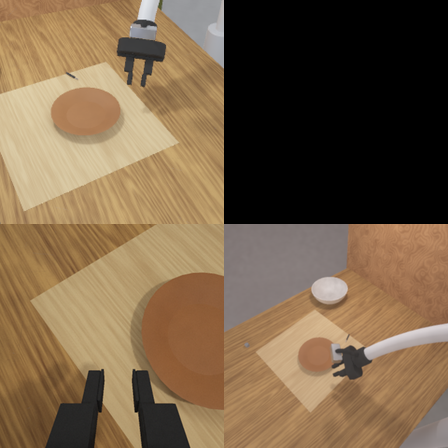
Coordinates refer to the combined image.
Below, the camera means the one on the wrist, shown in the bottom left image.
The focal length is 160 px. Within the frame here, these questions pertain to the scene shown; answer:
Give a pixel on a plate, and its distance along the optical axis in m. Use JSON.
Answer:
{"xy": [212, 340], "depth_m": 0.200}

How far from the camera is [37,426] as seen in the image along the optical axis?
17.7 cm

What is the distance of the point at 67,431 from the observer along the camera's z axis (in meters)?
0.08

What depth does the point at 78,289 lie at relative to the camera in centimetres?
22.6

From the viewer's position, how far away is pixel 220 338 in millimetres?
201

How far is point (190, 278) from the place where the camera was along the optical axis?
210 mm

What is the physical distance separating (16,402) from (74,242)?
0.23 meters

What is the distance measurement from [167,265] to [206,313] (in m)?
0.09

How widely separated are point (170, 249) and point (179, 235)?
0.03 meters

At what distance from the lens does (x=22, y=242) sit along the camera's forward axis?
0.25 meters

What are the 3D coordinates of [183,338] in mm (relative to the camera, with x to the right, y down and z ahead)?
(92, 3, 201)

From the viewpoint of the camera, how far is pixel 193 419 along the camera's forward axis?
0.18 metres

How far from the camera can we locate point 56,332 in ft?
0.68

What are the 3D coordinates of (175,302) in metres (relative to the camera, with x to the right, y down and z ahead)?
(0.085, -0.043, 0.210)
